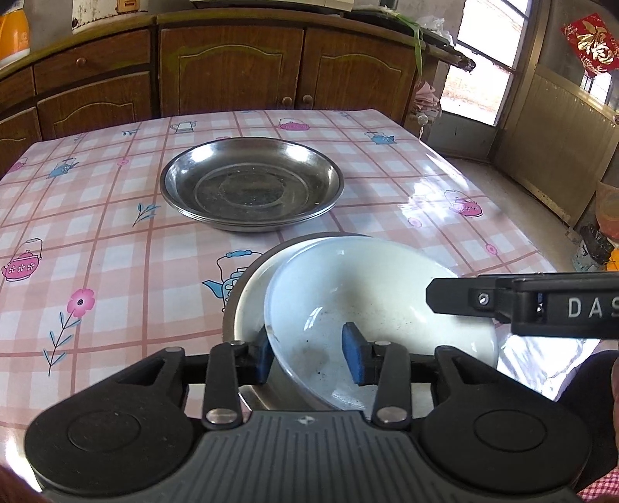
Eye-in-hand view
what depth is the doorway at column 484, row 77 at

1419 millimeters

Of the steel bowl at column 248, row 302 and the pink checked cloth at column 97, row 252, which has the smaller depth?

the steel bowl

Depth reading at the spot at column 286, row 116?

548 millimeters

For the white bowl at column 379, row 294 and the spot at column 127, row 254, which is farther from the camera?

the spot at column 127, row 254

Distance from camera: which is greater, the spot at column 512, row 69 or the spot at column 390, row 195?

the spot at column 512, row 69

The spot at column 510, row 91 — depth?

1497 millimeters

